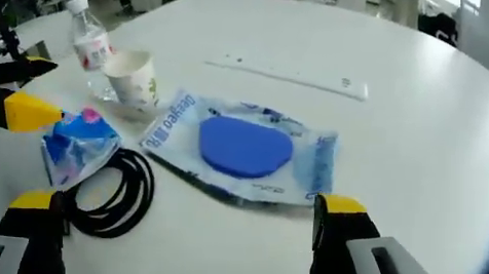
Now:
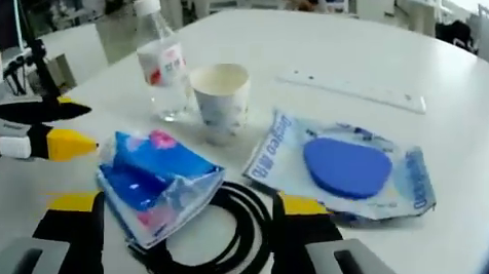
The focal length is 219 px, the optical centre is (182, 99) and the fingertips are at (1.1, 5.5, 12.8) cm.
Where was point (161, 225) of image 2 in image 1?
[66, 176]
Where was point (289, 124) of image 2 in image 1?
[192, 103]
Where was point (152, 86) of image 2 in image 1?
[86, 71]
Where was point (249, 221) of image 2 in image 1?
[137, 181]
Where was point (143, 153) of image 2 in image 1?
[71, 126]
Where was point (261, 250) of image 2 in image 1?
[142, 204]
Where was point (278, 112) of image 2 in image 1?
[184, 91]
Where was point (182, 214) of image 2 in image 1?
[83, 170]
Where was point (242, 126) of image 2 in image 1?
[151, 104]
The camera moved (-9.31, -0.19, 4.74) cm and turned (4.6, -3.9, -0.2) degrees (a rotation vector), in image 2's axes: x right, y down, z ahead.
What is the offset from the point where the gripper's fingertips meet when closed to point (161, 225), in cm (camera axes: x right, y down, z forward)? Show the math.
In image 1: (66, 176)
Lens distortion: too large to triangulate
Depth by eye ≈ 14.7 cm
Right of the camera ≈ -1.6 cm
Down from the camera ≈ 9.6 cm
From the fingertips = (right, down, depth) - fingertips = (-1.6, 9.6, 14.7) - (1.1, 5.5, 12.8) = (-2.7, 4.1, 1.9) cm
If I closed now, would that point be between the fingertips? no
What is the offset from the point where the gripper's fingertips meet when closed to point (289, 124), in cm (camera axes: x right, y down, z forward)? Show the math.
In image 1: (192, 103)
Lens distortion: too large to triangulate
Depth by eye ≈ 23.5 cm
Right of the camera ≈ 12.5 cm
Down from the camera ≈ 2.9 cm
From the fingertips = (right, down, depth) - fingertips = (12.5, 2.9, 23.5) - (1.1, 5.5, 12.8) = (11.4, -2.6, 10.7) cm
If I closed now, would that point be between the fingertips? no
